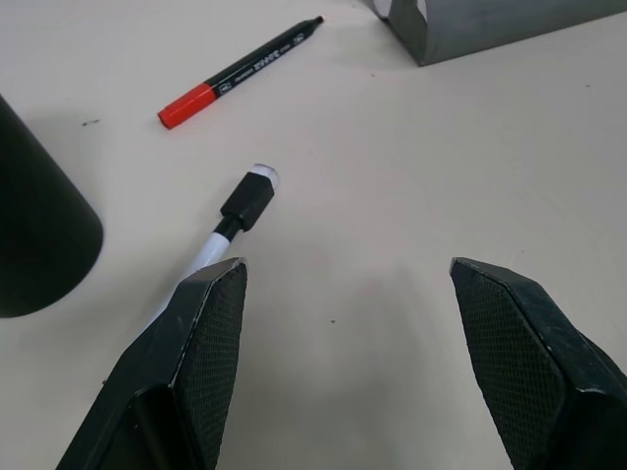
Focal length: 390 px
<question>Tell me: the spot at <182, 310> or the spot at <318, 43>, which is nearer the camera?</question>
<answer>spot at <182, 310></answer>
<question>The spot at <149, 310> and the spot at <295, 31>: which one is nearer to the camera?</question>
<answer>spot at <149, 310></answer>
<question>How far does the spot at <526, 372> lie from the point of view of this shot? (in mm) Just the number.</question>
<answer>67</answer>
